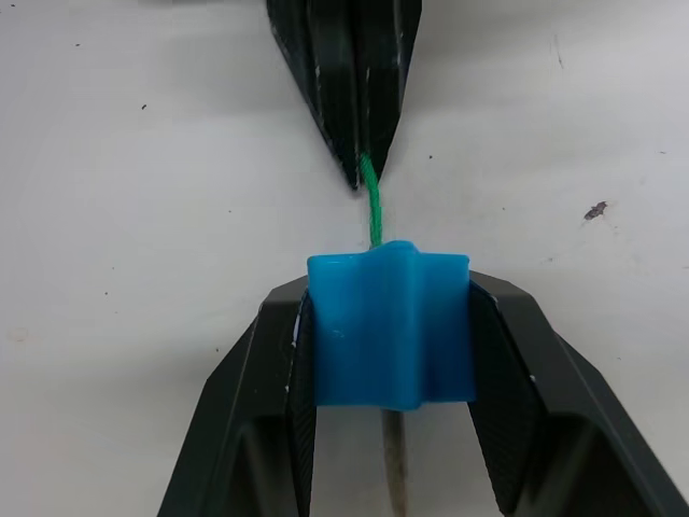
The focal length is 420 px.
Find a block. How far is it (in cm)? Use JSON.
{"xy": [391, 329], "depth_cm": 7.6}
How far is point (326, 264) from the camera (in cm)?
8.4
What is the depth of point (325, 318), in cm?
8.2
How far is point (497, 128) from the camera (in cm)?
11.6
